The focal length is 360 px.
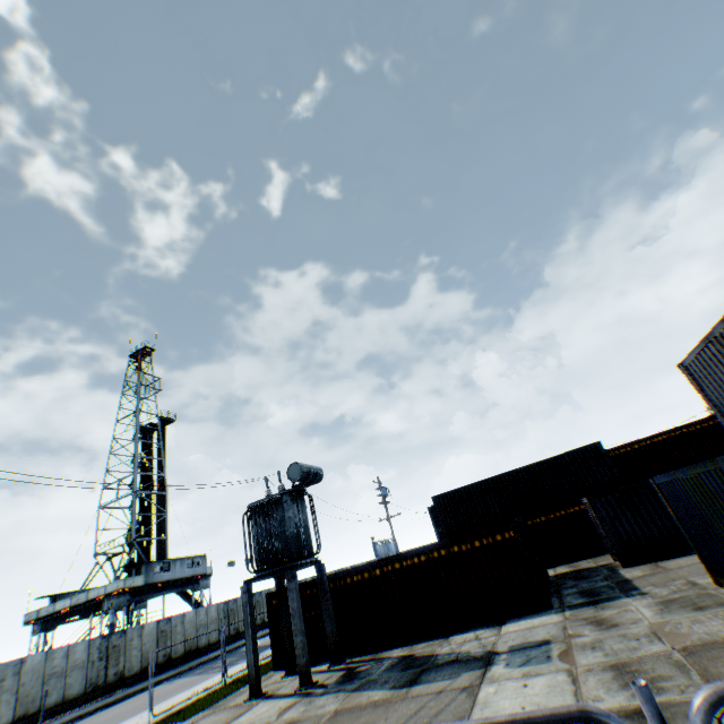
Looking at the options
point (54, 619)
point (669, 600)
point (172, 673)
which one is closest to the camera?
point (669, 600)

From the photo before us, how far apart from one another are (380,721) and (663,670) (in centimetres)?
568

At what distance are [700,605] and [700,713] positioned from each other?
1125 centimetres

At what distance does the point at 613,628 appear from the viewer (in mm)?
9219

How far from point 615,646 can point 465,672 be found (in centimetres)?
359

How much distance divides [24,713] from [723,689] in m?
32.5

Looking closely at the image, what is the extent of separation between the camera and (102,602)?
30531mm

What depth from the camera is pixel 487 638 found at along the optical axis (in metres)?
11.5

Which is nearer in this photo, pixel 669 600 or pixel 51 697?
pixel 669 600

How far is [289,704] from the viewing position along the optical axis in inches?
427

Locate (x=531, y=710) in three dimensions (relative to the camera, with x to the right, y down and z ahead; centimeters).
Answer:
(81, 167, 174)

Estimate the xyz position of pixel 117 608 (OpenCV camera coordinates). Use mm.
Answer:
(-20508, 20603, 30312)

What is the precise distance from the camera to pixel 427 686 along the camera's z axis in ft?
29.8

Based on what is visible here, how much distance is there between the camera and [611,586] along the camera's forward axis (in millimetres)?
13305

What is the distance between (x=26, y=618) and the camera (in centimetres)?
3356

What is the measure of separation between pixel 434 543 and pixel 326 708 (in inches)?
276

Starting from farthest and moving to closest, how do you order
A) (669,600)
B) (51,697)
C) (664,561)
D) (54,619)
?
(54,619) > (51,697) > (664,561) > (669,600)

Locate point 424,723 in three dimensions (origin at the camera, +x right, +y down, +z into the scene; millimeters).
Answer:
(1249, 7188, 7199)

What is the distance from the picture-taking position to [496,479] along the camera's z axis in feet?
85.9

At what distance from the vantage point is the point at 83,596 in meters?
31.5

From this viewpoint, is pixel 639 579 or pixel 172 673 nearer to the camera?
pixel 639 579

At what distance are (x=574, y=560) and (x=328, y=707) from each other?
60.3 ft
